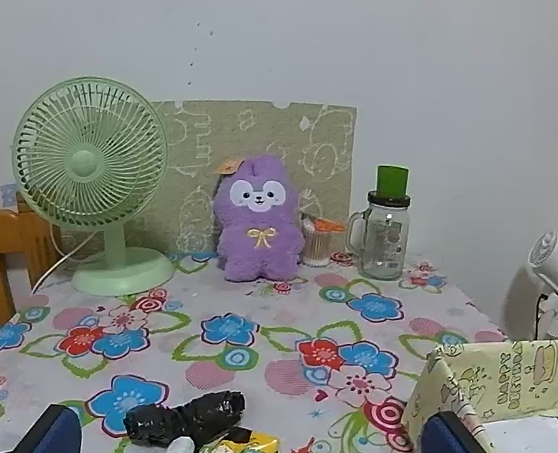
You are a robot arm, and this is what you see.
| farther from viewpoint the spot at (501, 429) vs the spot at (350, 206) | spot at (350, 206) |
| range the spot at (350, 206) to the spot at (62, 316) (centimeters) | 54.6 |
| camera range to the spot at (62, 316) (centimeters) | 51.8 |
